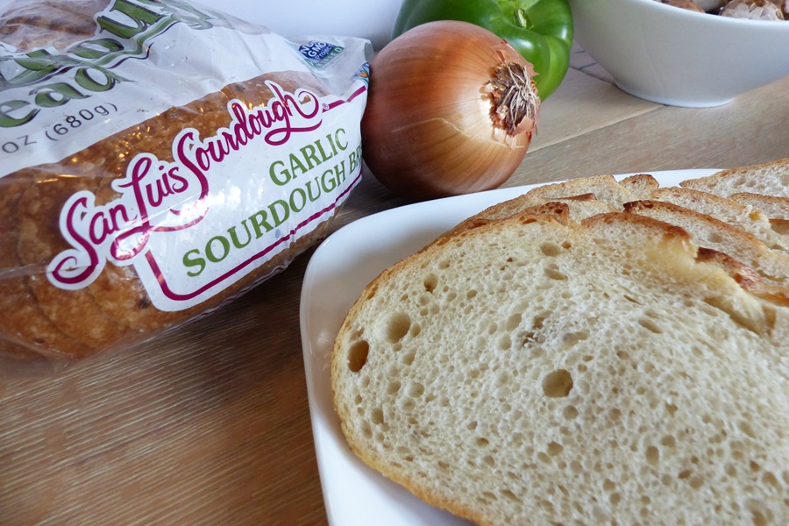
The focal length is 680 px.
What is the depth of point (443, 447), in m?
0.23
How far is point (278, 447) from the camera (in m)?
0.25
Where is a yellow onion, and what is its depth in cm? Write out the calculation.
Location: (447, 111)
Opposite edges: (382, 183), (508, 45)
Size in the image = sqrt((508 - 382)^2 + (183 - 45)^2) = 187 px
Actual size: about 9.0 cm
Distance = focal length * actual size / size in the image = 680 * 9.0 / 187 = 32.7 cm
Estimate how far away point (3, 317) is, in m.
0.23
